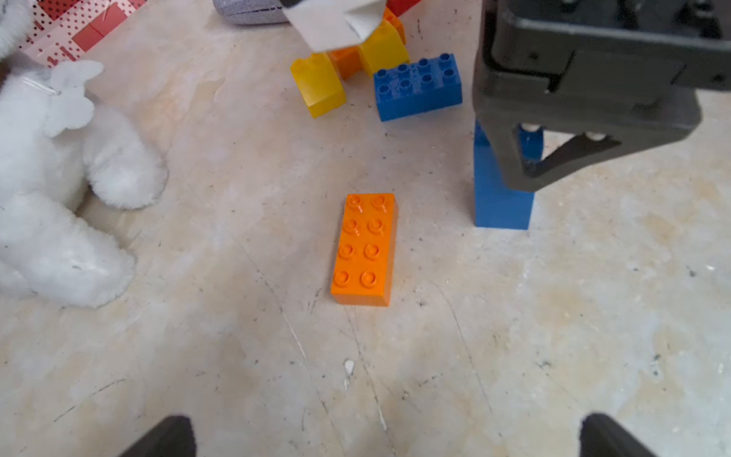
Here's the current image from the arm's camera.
camera range to the surface at <299, 254> (inches) = 10.8
camera-to-surface at <726, 189> distance (inches) = 8.9
the surface at <69, 154> camera range (inches) = 10.6
camera depth of the surface at <177, 387> (inches) = 10.0
the surface at <107, 300> observed depth (inches) = 11.4
farther one between the surface at <104, 218> and the surface at <172, 22> = surface at <172, 22>
